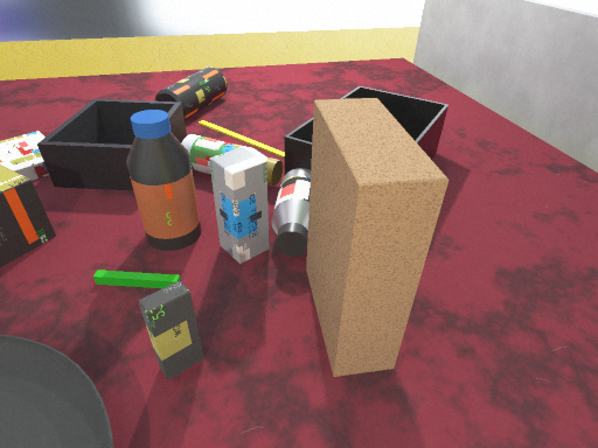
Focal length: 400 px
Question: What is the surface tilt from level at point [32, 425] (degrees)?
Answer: 0°

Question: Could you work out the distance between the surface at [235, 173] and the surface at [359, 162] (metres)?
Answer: 0.14 metres

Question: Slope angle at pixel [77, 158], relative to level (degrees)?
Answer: 90°

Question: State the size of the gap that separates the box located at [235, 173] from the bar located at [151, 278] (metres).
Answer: 0.05 metres

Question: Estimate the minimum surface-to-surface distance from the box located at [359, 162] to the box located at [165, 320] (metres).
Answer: 0.09 metres

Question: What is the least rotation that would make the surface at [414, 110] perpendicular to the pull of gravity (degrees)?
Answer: 90°

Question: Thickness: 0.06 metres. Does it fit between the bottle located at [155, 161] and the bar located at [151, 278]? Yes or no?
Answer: no

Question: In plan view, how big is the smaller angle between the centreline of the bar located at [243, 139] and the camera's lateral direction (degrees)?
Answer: 38°

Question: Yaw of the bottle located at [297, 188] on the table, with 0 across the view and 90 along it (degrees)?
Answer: 84°

